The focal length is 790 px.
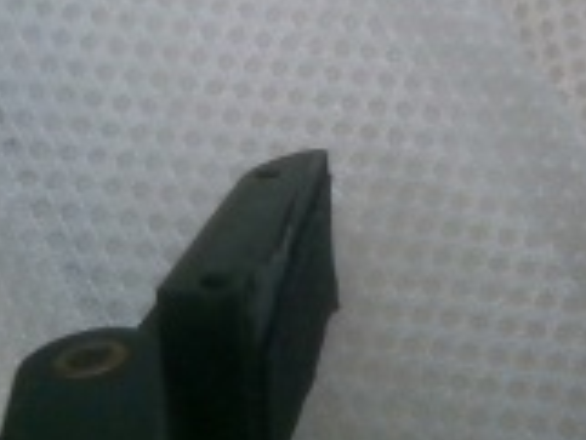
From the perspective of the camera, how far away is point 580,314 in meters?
0.103

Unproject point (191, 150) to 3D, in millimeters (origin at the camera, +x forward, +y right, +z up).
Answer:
(122, -14, 10)

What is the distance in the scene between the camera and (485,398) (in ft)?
0.338

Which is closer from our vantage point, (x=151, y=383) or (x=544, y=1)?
(x=151, y=383)

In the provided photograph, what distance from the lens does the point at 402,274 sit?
111mm

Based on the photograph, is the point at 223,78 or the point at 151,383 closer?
the point at 151,383

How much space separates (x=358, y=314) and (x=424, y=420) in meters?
0.017

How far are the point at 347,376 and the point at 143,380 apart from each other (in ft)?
0.146

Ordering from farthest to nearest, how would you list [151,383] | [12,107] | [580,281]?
[12,107] > [580,281] > [151,383]

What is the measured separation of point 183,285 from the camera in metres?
0.074

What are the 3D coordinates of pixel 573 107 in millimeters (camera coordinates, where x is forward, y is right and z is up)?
(110, 41, 16)

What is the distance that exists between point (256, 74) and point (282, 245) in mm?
49

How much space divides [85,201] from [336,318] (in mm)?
40

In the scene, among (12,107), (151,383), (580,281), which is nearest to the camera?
(151,383)

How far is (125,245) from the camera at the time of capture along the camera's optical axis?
4.69 inches

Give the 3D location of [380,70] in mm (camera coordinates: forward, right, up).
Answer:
(117, 13, 22)

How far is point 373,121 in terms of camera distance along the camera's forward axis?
0.382 ft

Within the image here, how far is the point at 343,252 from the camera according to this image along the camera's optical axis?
0.374ft

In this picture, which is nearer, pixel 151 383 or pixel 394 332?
pixel 151 383

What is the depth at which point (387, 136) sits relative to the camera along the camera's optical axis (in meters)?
0.115

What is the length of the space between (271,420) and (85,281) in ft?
0.168

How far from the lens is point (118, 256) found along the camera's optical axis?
0.391 ft
